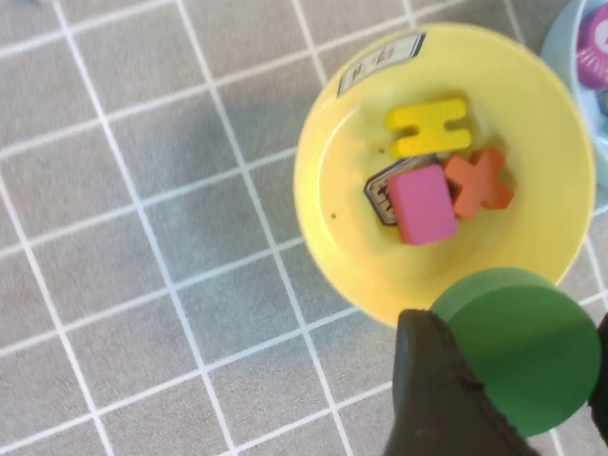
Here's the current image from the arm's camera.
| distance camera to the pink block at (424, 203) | 25.3 cm. |
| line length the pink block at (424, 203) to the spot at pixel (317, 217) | 4.7 cm. |
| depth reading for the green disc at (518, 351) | 11.1 cm. |
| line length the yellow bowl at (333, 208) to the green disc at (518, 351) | 15.4 cm. |
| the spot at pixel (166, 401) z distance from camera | 25.4 cm. |
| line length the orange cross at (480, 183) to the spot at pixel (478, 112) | 3.1 cm. |
